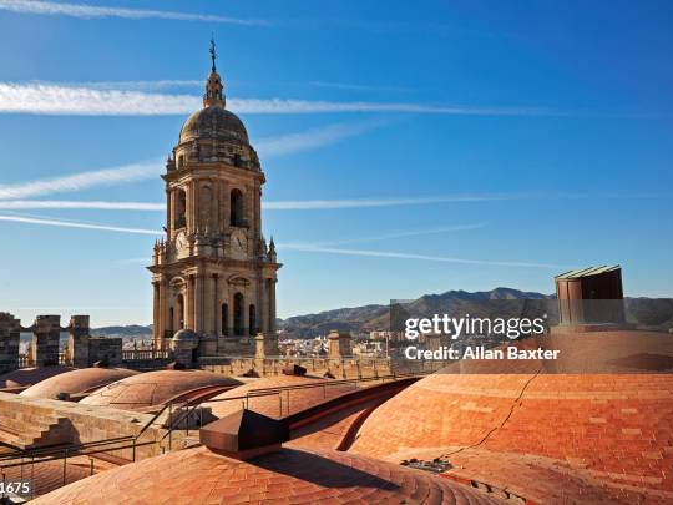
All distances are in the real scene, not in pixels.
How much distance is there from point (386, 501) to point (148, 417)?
30.6ft

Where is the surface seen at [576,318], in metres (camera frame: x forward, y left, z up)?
(12.03, -5.17, -1.43)

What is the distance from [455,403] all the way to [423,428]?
2.76ft

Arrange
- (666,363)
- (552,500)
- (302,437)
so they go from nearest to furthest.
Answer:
(552,500)
(666,363)
(302,437)

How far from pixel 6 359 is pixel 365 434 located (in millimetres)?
25966

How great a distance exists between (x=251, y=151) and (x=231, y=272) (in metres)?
10.5

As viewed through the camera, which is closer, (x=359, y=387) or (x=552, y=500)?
(x=552, y=500)

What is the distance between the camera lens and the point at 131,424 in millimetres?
11835

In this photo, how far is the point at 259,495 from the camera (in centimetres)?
453

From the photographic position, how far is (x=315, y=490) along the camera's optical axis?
468 cm

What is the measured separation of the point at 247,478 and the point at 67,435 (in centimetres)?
1066

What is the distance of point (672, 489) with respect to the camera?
8002 millimetres

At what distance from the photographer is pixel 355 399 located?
611 inches

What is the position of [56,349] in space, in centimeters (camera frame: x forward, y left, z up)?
(3147, 1622, -563)

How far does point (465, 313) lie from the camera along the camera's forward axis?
15755 mm

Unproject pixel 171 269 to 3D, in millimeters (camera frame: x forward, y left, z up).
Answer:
(41916, 12681, -1339)

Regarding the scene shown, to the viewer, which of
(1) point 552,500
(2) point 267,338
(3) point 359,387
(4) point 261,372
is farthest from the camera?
(2) point 267,338

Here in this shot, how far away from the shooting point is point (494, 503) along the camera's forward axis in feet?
18.2

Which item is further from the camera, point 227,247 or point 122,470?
point 227,247

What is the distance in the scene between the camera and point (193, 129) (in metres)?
43.0

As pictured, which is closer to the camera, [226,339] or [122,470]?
[122,470]

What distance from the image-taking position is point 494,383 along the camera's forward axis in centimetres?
1114

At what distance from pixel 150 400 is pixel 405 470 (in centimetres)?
1382
